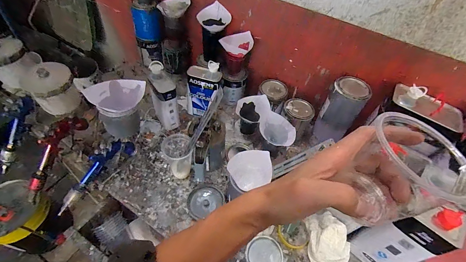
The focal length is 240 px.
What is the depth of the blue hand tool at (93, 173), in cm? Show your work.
Edge pixels: (58, 212), (136, 148)
True size across the line of sight ≈ 30.0 cm
Size in pixels = sqrt((136 - 58)^2 + (212 - 148)^2) = 101 px
Depth = focal length * true size / size in pixels = 240 * 30.0 / 101 = 71.3 cm
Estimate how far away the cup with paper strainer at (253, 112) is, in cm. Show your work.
Edge pixels: (251, 95), (251, 134)
True size across the line of sight ≈ 13.9 cm
Size in pixels = 134 - 95 = 39 px
Depth = focal length * true size / size in pixels = 240 * 13.9 / 39 = 85.5 cm
